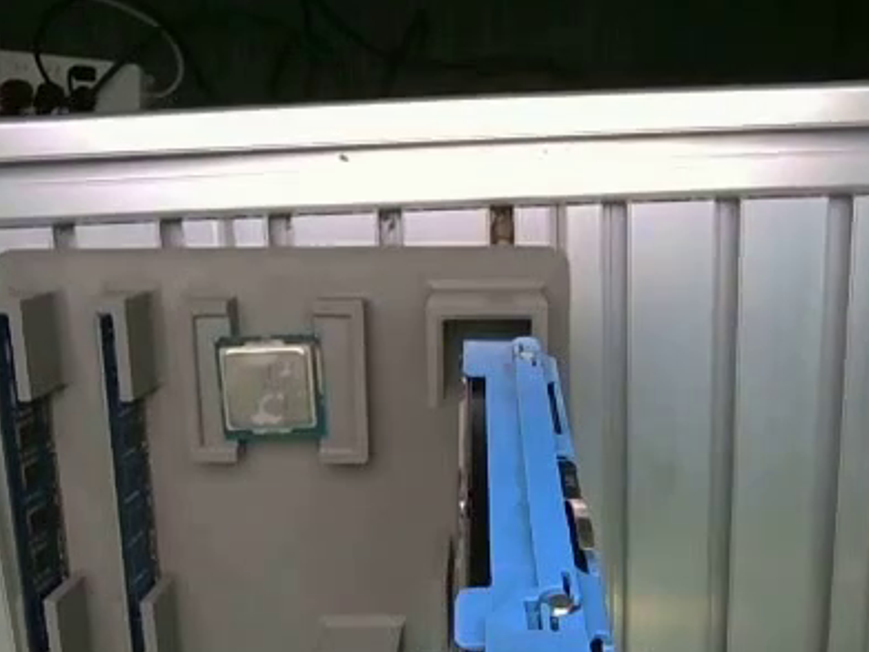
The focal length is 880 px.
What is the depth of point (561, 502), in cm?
16.7
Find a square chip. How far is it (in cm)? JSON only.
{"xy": [271, 389], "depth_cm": 30.6}
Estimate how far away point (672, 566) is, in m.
0.340
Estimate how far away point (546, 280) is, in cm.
31.2
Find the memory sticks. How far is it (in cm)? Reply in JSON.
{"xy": [29, 477], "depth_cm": 31.0}
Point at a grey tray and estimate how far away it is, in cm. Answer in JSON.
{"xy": [346, 566], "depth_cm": 33.3}
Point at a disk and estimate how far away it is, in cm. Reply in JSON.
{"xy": [522, 522], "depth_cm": 16.2}
